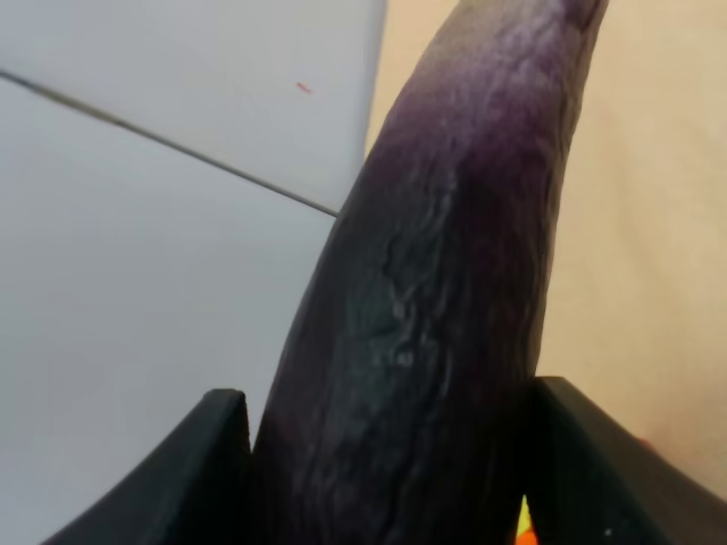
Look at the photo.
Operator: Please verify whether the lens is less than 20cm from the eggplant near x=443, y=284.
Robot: yes
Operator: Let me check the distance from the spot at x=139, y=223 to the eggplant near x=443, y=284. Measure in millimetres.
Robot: Roughly 326mm.
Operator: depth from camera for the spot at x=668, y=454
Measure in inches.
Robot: Around 10.7in.
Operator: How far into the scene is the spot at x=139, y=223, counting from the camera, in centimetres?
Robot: It's 38.7cm away.
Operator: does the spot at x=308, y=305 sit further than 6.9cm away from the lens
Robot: yes
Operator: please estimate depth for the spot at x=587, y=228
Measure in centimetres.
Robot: I'd say 32.6cm.
